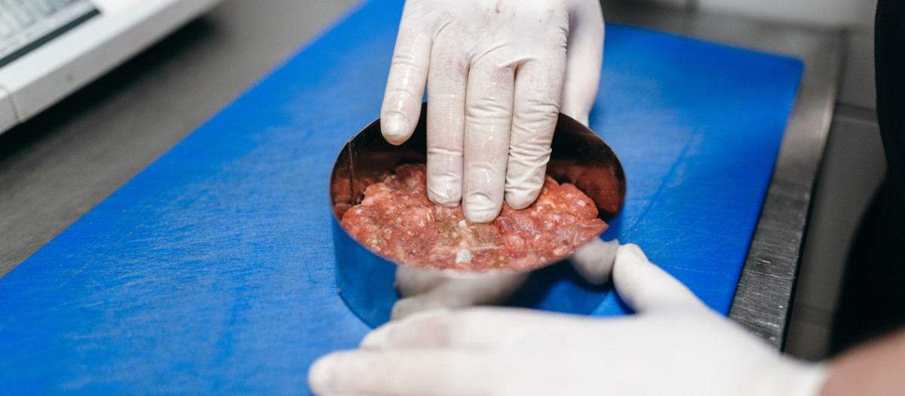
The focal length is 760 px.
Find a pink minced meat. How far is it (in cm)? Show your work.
Pixel: (466, 240)
Edge pixels: (341, 222), (605, 228)
Size in pixels = √((605 − 341)² + (228 − 222)²) = 264 px
Real size ≈ 11.5 cm
Depth = focal length × real size ÷ size in pixels = 760 × 11.5 ÷ 264 = 33.1 cm
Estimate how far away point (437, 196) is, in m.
0.35
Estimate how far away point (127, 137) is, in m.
0.42
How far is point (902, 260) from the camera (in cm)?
37.4
